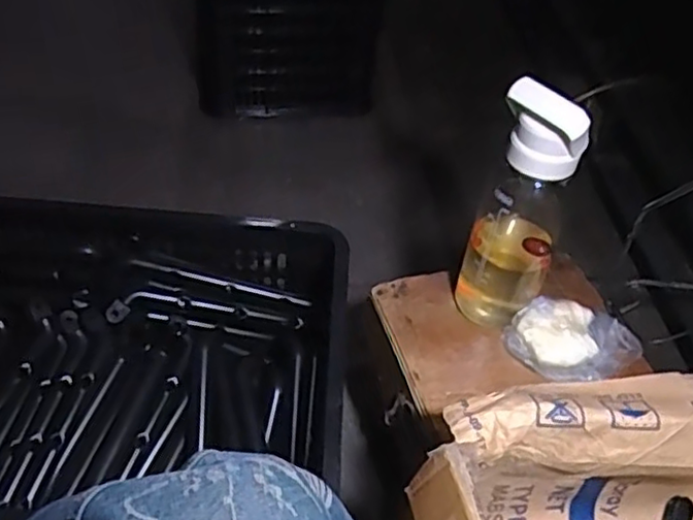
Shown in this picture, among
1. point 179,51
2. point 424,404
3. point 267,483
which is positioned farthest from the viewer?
point 179,51

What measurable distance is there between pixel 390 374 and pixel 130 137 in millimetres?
764

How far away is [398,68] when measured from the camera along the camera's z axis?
1.41 meters

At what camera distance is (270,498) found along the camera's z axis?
412 millimetres

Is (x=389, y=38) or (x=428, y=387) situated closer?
(x=428, y=387)

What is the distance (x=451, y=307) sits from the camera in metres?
0.79

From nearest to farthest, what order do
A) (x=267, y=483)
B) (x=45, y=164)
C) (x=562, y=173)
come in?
(x=267, y=483), (x=562, y=173), (x=45, y=164)

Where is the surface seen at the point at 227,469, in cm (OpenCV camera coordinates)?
(-7.2, 12.7, 42.2)

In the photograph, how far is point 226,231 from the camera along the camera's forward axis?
31.62 inches

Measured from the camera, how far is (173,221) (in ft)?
2.55

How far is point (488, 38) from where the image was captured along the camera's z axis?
1520 millimetres

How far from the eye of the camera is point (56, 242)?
0.79 m

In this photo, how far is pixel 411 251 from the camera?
1.26 m

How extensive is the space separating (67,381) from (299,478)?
1.204 feet

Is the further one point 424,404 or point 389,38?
point 389,38

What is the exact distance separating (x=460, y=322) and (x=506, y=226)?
0.12 meters

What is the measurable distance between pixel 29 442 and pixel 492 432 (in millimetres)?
437

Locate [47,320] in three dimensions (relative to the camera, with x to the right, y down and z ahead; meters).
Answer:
(-0.308, 0.062, 0.722)

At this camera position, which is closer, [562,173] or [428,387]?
[562,173]

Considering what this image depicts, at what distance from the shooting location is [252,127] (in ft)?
4.48

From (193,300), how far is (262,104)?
0.69 m

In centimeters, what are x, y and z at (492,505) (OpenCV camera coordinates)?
(13.1, 22.0, 62.9)

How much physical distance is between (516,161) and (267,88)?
0.80m
